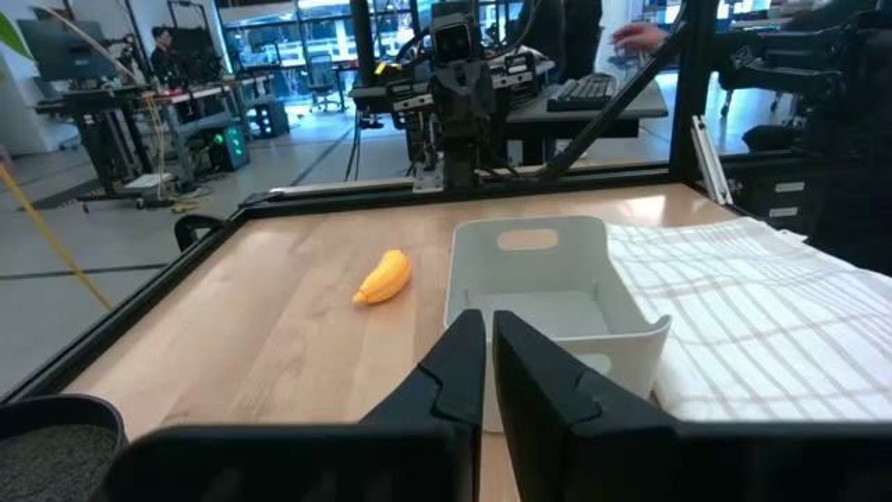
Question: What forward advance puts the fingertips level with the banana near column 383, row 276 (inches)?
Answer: 13

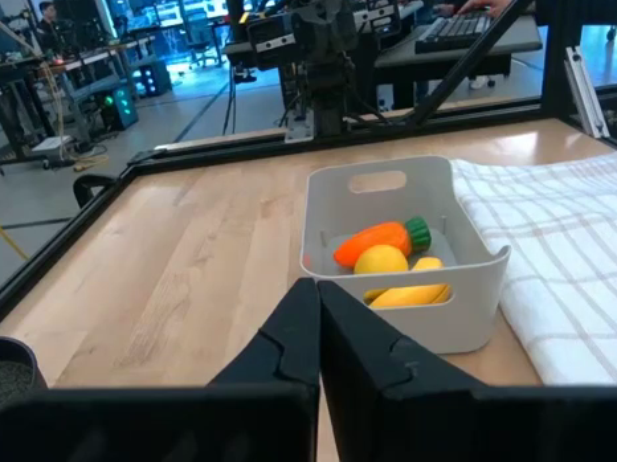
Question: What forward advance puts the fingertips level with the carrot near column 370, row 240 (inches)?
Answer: 11

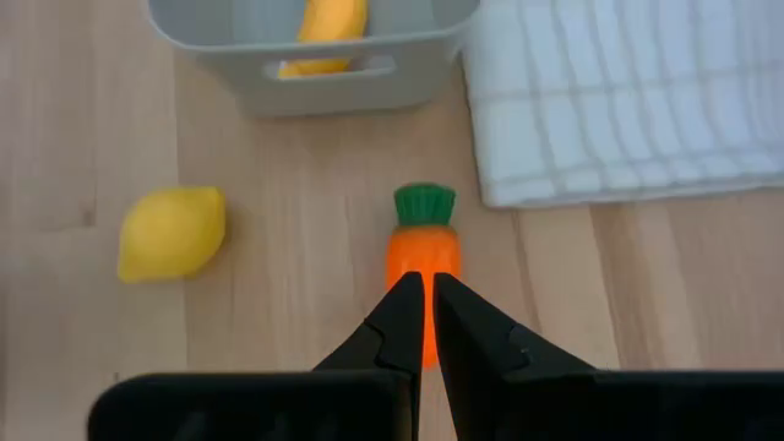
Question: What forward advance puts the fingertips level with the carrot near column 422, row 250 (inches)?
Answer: 3

